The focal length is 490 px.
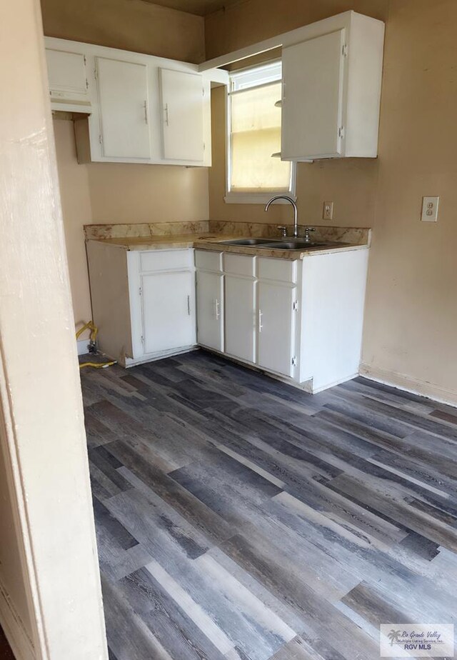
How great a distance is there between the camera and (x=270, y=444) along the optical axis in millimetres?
2393

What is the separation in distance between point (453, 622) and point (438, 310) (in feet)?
5.73

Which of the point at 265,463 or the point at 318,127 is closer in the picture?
the point at 265,463

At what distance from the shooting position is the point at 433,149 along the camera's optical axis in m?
2.66

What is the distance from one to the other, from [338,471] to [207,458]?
601 mm

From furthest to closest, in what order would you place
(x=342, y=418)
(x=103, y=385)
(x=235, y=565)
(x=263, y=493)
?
1. (x=103, y=385)
2. (x=342, y=418)
3. (x=263, y=493)
4. (x=235, y=565)

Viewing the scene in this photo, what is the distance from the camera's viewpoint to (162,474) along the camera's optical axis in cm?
215

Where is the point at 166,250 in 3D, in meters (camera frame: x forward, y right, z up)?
(3.39, -0.43, 0.55)

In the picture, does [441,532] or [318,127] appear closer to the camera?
[441,532]

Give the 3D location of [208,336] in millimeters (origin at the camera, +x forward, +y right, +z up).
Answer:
(3586, -150, -50)

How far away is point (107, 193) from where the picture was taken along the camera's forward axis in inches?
144

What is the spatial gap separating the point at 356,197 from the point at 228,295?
104 centimetres

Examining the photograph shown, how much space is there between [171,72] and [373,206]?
5.78ft

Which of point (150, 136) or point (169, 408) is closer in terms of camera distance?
point (169, 408)

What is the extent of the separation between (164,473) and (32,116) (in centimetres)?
166

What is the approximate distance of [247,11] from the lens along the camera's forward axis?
356 cm

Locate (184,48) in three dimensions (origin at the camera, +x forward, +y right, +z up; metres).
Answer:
(3.86, -0.35, 2.23)

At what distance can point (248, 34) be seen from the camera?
11.8 ft

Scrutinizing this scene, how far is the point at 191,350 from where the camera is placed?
12.5 feet

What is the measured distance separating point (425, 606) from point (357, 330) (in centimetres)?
191

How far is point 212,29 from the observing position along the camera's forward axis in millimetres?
3889

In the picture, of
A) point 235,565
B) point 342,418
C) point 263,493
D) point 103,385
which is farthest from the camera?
point 103,385

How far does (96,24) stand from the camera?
337 cm
